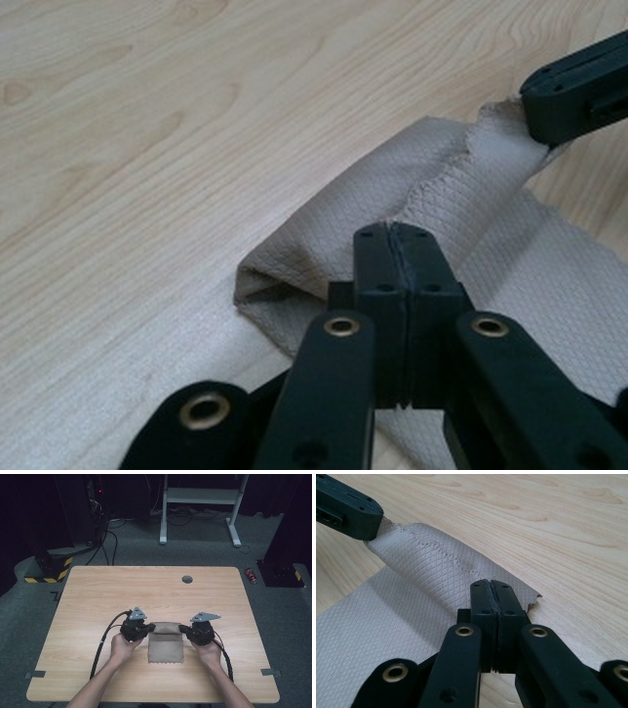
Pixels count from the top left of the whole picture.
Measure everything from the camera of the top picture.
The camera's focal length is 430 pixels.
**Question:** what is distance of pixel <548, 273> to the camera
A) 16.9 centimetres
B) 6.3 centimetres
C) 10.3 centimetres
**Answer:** A) 16.9 centimetres

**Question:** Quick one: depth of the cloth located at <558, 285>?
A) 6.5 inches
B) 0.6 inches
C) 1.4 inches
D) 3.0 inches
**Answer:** A) 6.5 inches

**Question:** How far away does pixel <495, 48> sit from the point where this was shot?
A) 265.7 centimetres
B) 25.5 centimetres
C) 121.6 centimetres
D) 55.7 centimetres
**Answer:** B) 25.5 centimetres

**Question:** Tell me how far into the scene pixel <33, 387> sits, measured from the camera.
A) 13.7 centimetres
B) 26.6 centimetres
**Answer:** A) 13.7 centimetres

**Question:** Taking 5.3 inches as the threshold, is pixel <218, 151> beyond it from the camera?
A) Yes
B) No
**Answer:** A) Yes

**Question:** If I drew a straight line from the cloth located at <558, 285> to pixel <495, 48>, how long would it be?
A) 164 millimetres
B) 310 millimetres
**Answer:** A) 164 millimetres

